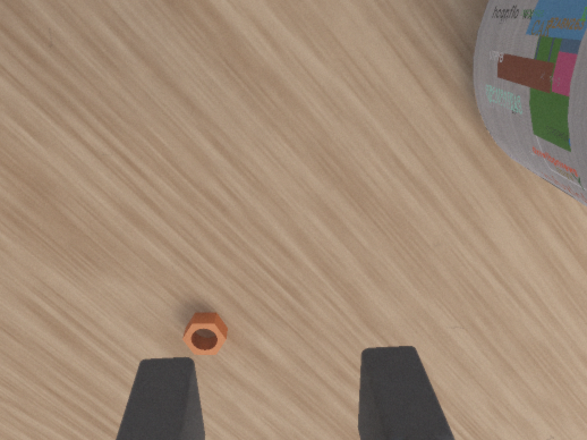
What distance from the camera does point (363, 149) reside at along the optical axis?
14.4 cm

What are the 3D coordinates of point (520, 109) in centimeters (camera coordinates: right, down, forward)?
(5.0, -2.4, 10.9)

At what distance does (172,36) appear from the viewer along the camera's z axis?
0.424 feet

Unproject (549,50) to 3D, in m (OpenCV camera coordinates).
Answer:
(0.049, -0.032, 0.095)

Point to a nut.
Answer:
[202,341]

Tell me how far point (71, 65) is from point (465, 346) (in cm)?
15.6

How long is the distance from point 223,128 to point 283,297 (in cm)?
6.0

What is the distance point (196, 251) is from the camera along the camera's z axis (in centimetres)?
15.5

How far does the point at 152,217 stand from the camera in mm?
150

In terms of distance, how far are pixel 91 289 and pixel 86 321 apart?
0.013m

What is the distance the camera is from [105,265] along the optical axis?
156 millimetres

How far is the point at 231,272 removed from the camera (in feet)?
0.522

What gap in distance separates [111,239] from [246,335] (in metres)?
0.057

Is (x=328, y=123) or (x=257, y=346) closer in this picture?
(x=328, y=123)

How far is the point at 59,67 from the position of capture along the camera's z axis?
0.131m

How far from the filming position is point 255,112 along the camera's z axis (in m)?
0.138
